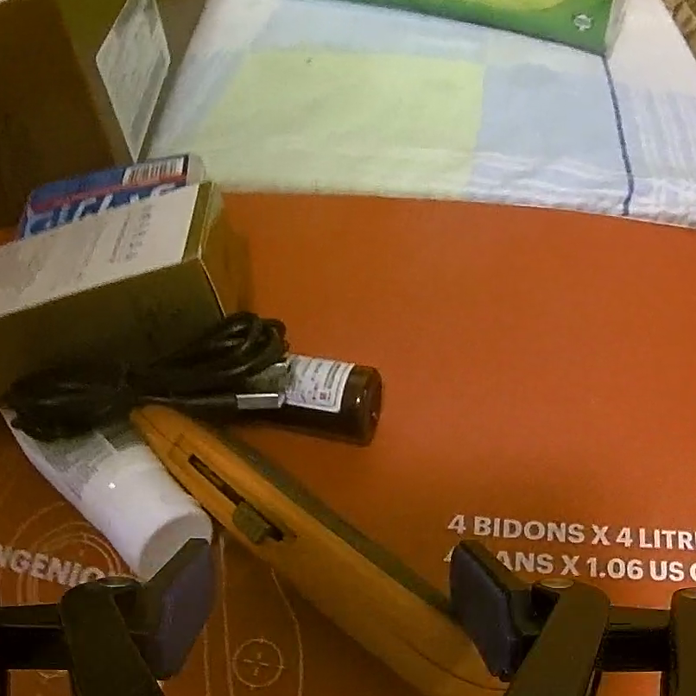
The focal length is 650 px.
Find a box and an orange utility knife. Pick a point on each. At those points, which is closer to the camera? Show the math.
Box: at (9, 60), depth ≈ 21.4 cm
Orange utility knife: at (340, 571), depth ≈ 15.1 cm
Compare the depths: 15.1 < 21.4
Closer: orange utility knife
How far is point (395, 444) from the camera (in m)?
0.210
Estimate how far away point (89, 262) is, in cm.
19.3
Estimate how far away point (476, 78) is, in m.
0.322
